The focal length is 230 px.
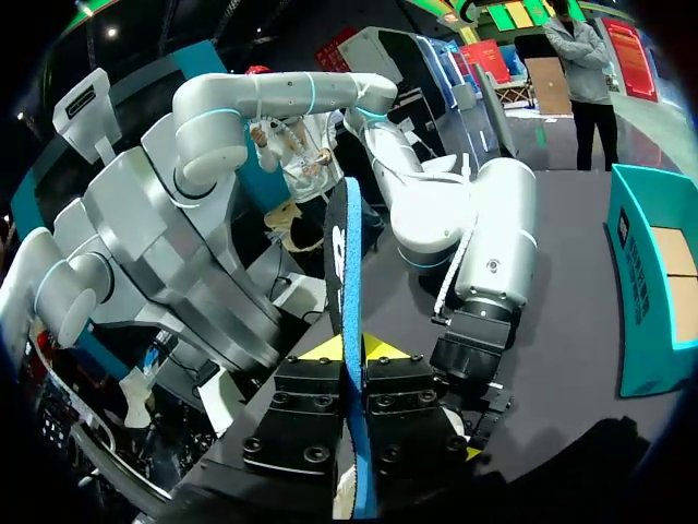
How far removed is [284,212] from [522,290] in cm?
211.8

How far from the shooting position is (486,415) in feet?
0.565

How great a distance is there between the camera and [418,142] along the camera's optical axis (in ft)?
6.417

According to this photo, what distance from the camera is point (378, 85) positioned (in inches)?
16.77

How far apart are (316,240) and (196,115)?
1723 mm

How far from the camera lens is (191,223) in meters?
0.497

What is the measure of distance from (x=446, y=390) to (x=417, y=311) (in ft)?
0.549

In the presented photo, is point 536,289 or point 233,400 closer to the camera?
point 536,289

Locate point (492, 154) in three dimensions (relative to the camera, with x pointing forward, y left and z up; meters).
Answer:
(2.551, -1.890, 1.320)

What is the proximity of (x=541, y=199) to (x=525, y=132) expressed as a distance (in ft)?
12.254

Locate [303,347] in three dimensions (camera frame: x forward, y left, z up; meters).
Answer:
(0.466, 0.110, -0.210)

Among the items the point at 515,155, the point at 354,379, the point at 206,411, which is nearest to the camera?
the point at 354,379

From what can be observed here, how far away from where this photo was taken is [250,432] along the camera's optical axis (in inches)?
12.71

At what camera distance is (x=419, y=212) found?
29.1cm

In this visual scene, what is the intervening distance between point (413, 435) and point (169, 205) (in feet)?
1.929

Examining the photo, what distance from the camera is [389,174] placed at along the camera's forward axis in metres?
0.409

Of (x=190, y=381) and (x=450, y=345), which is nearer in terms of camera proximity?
(x=450, y=345)

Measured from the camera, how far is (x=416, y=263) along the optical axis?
1.152 ft

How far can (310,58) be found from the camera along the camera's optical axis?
4.556 metres

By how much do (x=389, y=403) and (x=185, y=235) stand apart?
595 millimetres

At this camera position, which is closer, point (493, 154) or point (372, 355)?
point (372, 355)

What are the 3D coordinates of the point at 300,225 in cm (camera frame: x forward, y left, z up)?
(209.0, 49.4, 23.8)

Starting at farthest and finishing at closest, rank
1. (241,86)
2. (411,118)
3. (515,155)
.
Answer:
1. (515,155)
2. (411,118)
3. (241,86)
